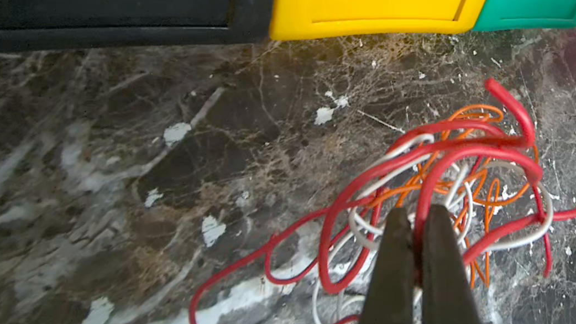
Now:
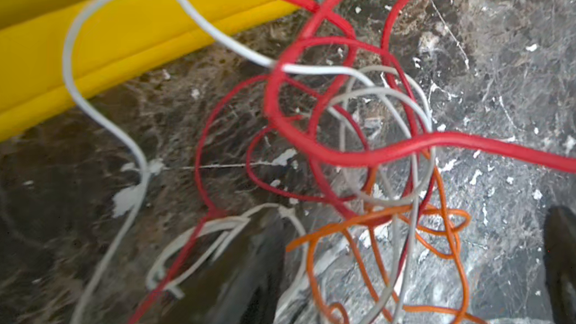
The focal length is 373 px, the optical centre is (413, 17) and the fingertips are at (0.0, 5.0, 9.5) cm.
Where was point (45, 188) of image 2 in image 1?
[283, 84]
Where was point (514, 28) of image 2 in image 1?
[570, 114]
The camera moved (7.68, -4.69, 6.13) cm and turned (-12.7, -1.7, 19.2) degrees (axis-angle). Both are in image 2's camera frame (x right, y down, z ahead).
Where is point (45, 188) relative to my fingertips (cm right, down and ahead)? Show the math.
Same point in image 1: (283, 84)
Lens distortion: small
With the camera's turn undone = (283, 84) rotated by (12.7, 1.7, -19.2) degrees = (313, 38)
Disparity in x = 313 − 45 = 268 px
Pixels from centre = 313 − 413 = -100 px
Depth = (focal length × move right − pixels from centre × move ahead) ÷ disparity = (373 × 7.68 − (-100) × 6.13) ÷ 268 = (2864.64 − (-613)) ÷ 268 = 3477.64 ÷ 268 = 13.0 cm
Right of the camera ≈ -12.9 cm
Down from the camera ≈ 5.6 cm
From the fingertips = (right, down, depth) − fingertips = (-12.9, 5.6, 13.0) − (0.0, 5.0, 9.5) = (-12.9, 0.6, 3.5) cm
Between the fingers? no
